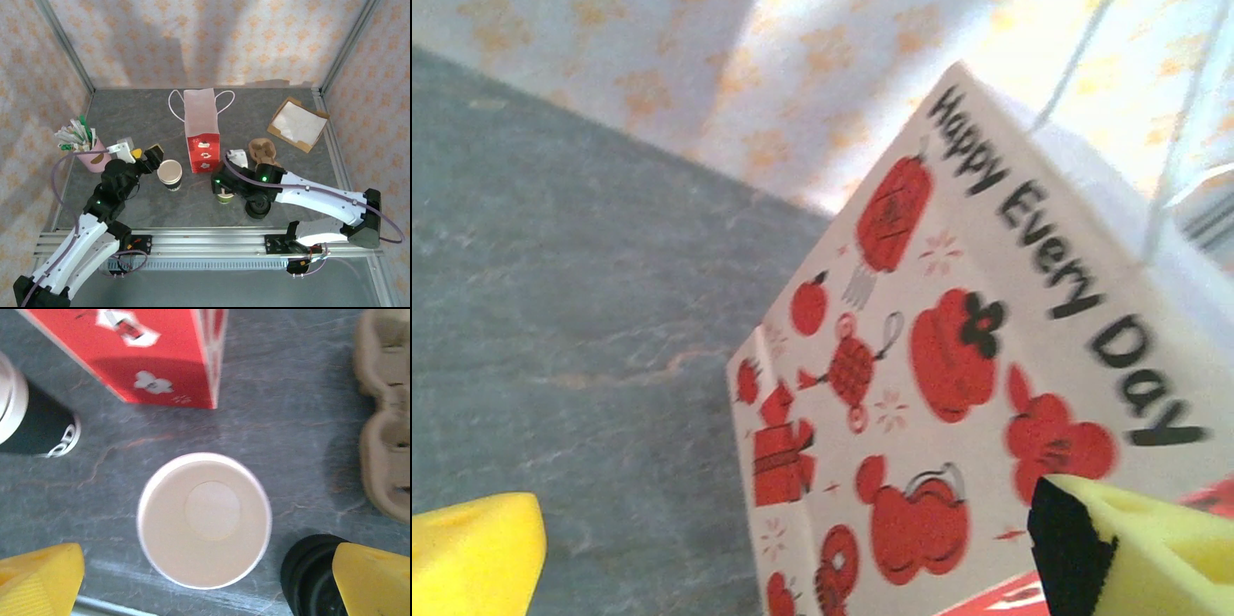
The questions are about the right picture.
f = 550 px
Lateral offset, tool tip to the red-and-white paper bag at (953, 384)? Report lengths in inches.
Right 2.8 in
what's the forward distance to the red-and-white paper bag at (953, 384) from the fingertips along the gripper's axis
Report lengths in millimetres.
~127 mm
